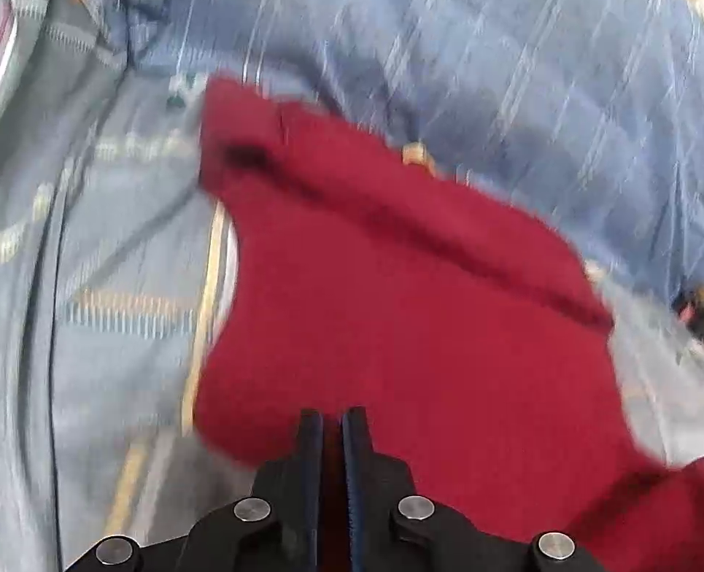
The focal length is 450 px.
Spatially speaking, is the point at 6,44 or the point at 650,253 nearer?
the point at 6,44

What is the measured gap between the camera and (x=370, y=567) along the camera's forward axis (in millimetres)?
64

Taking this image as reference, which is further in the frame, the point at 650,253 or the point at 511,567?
the point at 650,253

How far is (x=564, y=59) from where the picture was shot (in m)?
0.51

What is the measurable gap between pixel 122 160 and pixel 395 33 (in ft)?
1.11

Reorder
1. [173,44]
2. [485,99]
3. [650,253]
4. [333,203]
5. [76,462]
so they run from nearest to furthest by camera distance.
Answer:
[76,462]
[333,203]
[173,44]
[485,99]
[650,253]

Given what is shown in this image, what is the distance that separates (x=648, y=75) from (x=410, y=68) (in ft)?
1.28

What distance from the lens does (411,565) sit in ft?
0.21

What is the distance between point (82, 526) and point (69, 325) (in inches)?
3.93

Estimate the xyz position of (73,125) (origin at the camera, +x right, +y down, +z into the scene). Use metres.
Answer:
(-0.221, -0.132, 0.295)

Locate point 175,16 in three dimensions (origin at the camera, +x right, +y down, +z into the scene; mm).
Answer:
(-186, -295, 400)

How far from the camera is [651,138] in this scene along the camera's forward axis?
0.57 m

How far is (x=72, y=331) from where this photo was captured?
0.19 m

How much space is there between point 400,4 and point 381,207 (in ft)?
0.95

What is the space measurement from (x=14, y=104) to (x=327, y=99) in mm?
345

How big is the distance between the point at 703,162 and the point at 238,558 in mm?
891

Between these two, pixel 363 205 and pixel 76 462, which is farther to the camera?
pixel 363 205

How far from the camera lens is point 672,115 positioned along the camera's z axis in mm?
556

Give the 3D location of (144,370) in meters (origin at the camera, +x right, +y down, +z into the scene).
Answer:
(-0.099, 0.040, 0.198)

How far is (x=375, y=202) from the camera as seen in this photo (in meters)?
0.34

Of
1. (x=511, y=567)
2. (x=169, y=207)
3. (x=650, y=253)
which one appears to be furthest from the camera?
(x=650, y=253)

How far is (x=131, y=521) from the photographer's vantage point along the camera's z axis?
149 millimetres

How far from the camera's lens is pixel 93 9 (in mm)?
328
